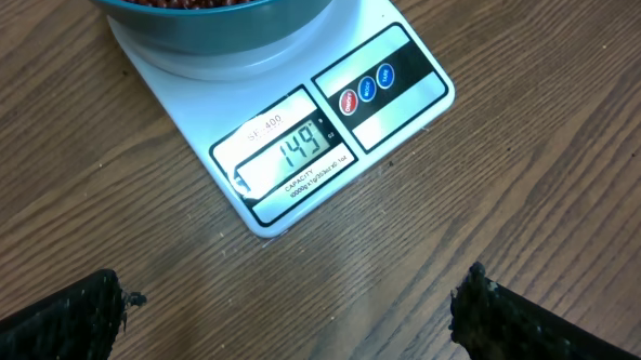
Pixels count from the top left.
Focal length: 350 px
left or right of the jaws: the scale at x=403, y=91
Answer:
Hmm, right.
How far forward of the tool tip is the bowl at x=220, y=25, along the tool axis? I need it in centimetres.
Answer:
Roughly 7.7 centimetres ahead of the tips.
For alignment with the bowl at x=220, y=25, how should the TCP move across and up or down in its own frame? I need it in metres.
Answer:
It's 0.029 metres to the left and 0.061 metres up.
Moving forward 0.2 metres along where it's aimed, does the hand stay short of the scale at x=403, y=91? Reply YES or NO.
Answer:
NO
